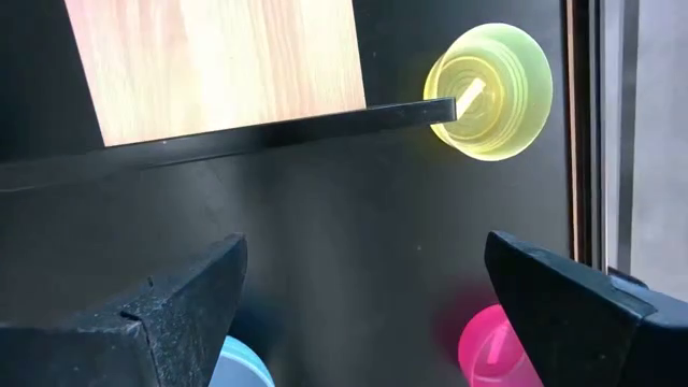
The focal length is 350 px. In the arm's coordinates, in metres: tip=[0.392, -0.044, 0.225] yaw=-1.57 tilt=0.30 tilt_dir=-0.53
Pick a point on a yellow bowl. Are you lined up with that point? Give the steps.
Yellow bowl: at (490, 71)
Spot straight below the gripper: (317, 191)
Error right in the image ≈ 0.170 m
Error up in the image ≈ 0.116 m
Image right, in the arm's axes = (cos(yaw), sin(yaw)) = (cos(-1.57), sin(-1.57)) = (0.001, -1.000)
Image up, in the arm's axes = (-sin(yaw), cos(yaw)) = (1.000, 0.001)
Move = error right * image right + error up * image up = 0.170 * (0.001, -1.000) + 0.116 * (1.000, 0.001) = (0.116, -0.170) m
Target = tip + move = (0.392, -0.044) + (0.116, -0.170) = (0.508, -0.214) m
Length of the move = sqrt(0.116^2 + (-0.170)^2) = 0.206 m
Lined up (within 0.02 m)? 0.206 >= 0.02, so no
